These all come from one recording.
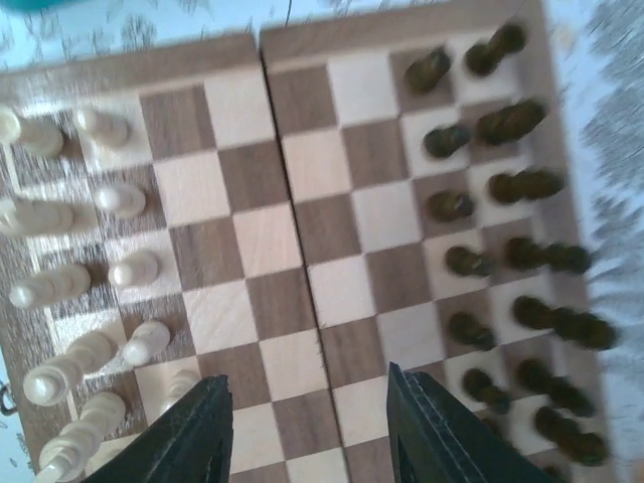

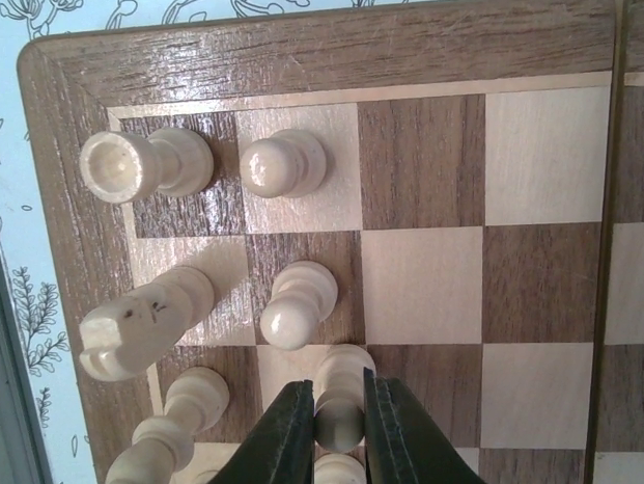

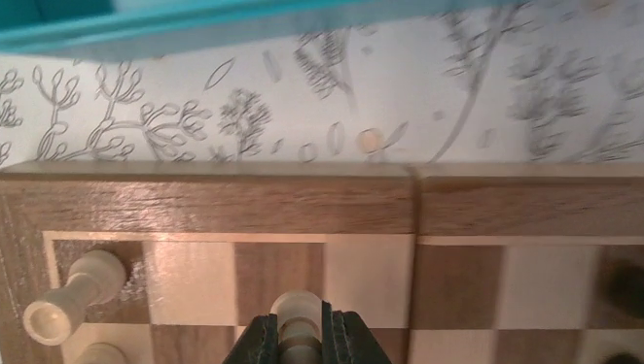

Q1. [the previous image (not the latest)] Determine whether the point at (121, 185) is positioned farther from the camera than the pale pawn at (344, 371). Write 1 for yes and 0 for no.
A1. 0

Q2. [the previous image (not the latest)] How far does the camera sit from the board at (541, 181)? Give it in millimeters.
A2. Measured from the camera, the board at (541, 181) is 103 millimeters away.

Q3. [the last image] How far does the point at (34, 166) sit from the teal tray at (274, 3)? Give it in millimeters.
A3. The vector from the teal tray at (274, 3) to the point at (34, 166) has a length of 107 millimeters.

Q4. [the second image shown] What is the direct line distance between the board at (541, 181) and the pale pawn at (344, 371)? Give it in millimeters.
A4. The distance of the board at (541, 181) from the pale pawn at (344, 371) is about 65 millimeters.

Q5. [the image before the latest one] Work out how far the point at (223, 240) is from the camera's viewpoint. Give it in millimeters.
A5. The range from the camera to the point at (223, 240) is 117 millimeters.

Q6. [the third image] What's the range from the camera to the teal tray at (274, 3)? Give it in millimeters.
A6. The distance between the lens and the teal tray at (274, 3) is 92 millimeters.

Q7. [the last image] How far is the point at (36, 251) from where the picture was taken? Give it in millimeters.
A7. In camera coordinates, the point at (36, 251) has a depth of 132 millimeters.

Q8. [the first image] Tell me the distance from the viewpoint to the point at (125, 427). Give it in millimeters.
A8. The z-distance from the camera to the point at (125, 427) is 199 millimeters.

